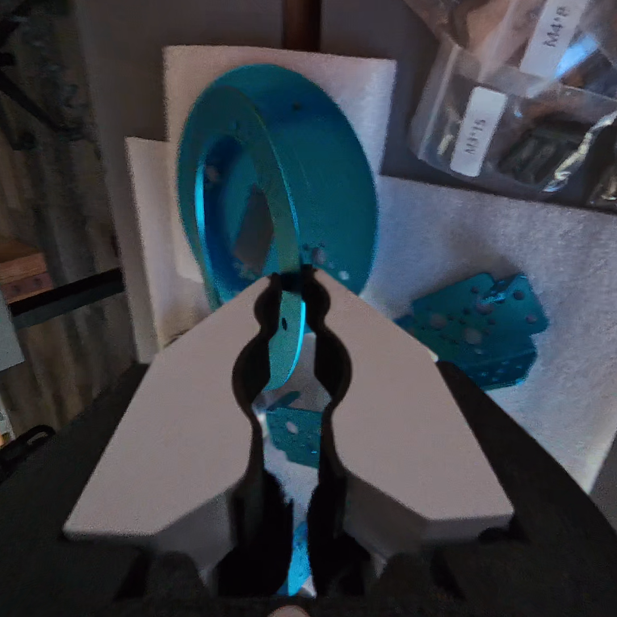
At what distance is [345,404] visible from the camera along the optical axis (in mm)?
84

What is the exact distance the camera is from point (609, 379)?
166 millimetres

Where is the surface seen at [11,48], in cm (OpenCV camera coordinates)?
(-108.2, -94.5, 166.4)

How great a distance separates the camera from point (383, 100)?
172 millimetres

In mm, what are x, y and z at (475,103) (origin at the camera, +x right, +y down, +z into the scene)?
(55, -67, 152)

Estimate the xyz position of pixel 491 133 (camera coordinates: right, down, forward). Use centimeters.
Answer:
(6.1, -5.8, 15.5)

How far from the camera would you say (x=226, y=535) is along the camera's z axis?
0.069m

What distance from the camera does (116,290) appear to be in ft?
4.733

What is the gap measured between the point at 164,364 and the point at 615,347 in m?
0.152

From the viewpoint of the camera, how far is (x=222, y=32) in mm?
216

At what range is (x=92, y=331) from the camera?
7.197 ft

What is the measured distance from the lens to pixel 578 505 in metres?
0.068

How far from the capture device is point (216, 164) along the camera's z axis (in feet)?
0.697

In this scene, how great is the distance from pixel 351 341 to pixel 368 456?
3.2 centimetres
